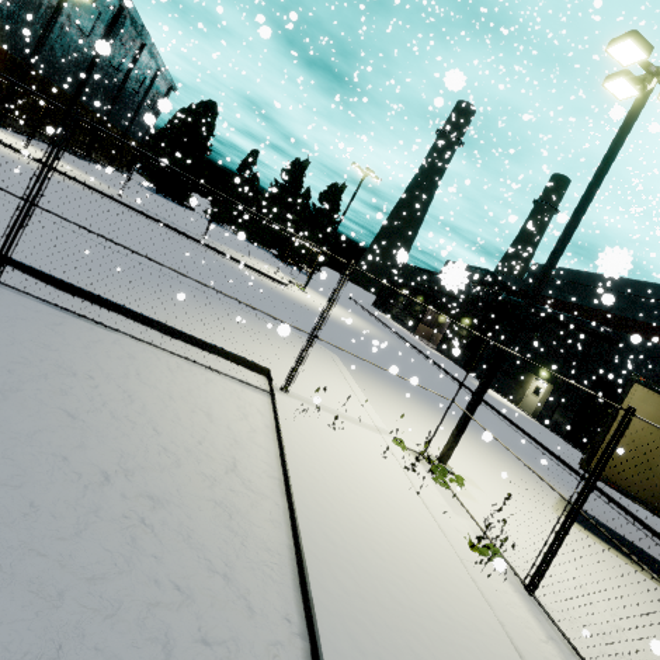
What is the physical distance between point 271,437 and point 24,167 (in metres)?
22.6

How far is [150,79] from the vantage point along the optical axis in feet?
205

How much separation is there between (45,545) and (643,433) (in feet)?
40.2

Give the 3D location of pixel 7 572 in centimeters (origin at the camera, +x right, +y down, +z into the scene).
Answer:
(-214, 161, 337)

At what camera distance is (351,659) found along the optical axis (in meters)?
3.80

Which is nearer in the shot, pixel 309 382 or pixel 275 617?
pixel 275 617

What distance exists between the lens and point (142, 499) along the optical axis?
4648 millimetres

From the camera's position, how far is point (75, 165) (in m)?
37.3

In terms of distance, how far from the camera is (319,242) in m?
57.6

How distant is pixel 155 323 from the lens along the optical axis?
960cm

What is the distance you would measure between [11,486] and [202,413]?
9.88 feet

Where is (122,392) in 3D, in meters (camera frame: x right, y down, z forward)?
(-2.75, 0.81, 6.42)

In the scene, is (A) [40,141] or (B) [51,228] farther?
(A) [40,141]

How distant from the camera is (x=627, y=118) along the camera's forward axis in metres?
9.00

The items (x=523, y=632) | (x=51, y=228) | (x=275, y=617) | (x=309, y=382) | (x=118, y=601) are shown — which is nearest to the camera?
(x=118, y=601)

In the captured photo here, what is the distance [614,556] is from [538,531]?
271 cm

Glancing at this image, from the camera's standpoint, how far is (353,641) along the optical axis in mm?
3990

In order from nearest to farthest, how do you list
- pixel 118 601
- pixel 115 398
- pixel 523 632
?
1. pixel 118 601
2. pixel 523 632
3. pixel 115 398

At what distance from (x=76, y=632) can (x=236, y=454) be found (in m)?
3.15

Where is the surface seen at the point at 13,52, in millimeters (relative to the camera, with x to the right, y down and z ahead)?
(-22556, -20023, 33260)

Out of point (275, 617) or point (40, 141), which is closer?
point (275, 617)

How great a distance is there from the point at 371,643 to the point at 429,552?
2.18 meters

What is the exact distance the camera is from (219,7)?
10.7 metres
